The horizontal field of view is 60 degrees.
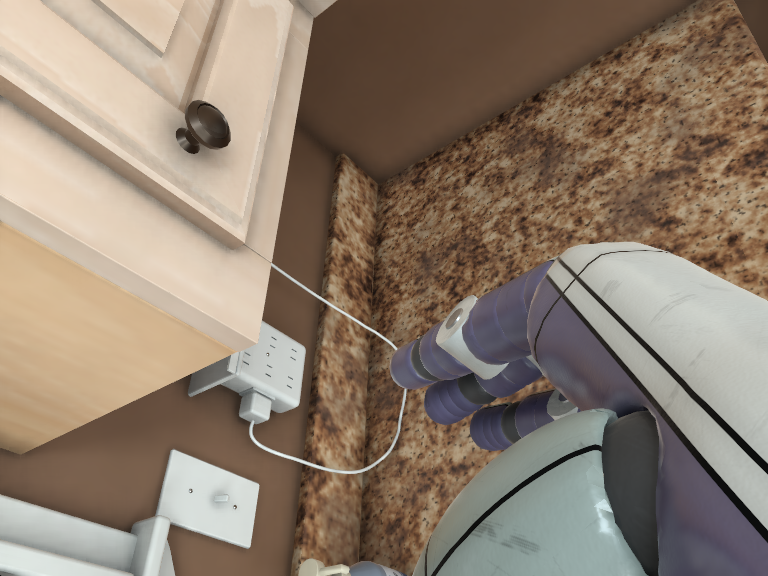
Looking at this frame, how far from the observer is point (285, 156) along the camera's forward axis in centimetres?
52.1

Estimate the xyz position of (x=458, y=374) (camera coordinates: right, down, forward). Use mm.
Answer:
(20, 23, 177)

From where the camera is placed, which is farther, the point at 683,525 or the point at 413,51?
the point at 413,51

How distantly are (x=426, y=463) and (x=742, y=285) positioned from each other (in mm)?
416

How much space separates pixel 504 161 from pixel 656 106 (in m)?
0.23

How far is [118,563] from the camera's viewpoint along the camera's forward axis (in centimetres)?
59.3

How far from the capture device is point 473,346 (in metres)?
0.16

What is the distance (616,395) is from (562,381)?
0.02 metres

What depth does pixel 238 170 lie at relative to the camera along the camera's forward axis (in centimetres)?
43.7

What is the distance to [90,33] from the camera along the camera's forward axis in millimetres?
392

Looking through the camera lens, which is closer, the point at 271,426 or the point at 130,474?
the point at 130,474

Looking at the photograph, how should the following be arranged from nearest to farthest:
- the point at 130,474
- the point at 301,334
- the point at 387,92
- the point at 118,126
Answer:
the point at 118,126, the point at 130,474, the point at 301,334, the point at 387,92

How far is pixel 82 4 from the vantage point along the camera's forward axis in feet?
1.28

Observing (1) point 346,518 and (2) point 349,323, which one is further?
(2) point 349,323

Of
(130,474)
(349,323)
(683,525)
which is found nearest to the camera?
(683,525)

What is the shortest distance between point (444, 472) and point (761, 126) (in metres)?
0.55

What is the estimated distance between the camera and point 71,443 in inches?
24.34

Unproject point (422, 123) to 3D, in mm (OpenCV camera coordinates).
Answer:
(65, -277, 1121)

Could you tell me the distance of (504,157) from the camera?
1037mm

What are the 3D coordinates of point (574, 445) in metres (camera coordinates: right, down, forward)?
(0.023, 0.019, 0.081)

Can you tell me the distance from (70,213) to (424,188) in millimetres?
831

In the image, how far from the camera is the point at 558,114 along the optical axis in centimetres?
100.5

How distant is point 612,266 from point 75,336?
0.39 metres
